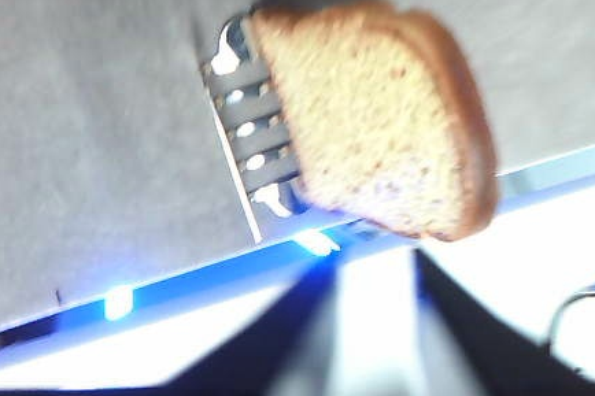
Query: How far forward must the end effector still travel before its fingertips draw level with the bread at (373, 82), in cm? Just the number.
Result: 15.0
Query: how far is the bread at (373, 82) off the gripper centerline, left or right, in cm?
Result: left 0.2
